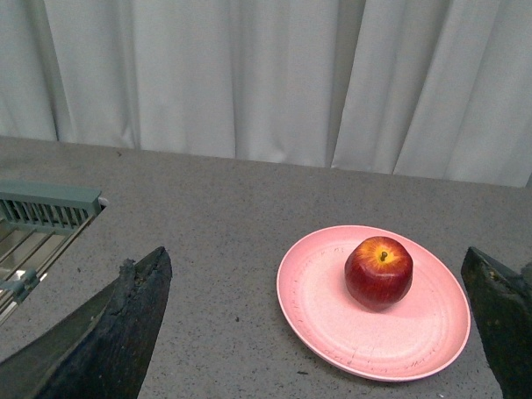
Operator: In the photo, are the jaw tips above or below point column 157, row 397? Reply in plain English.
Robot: The jaw tips appear above point column 157, row 397 in the photo.
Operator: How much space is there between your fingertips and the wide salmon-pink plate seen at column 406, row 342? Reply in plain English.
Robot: Straight-line range from the fingertips to the wide salmon-pink plate seen at column 406, row 342: 0.349 m.
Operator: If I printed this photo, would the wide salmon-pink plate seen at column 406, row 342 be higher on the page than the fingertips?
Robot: No.
